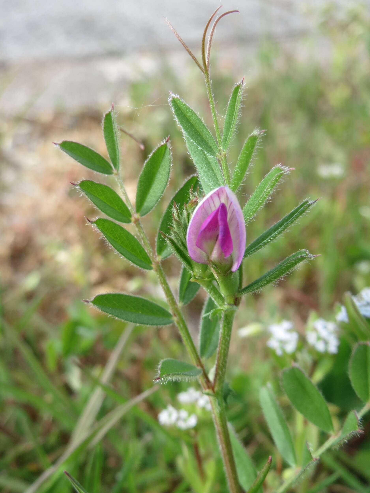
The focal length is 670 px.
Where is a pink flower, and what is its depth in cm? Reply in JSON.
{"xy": [217, 231], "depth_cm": 12.9}
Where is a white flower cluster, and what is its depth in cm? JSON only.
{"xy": [183, 413], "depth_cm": 19.8}
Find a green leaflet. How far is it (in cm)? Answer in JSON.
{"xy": [168, 214], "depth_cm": 16.0}
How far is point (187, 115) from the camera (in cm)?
14.4
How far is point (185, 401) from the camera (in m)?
0.204
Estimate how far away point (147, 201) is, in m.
0.163
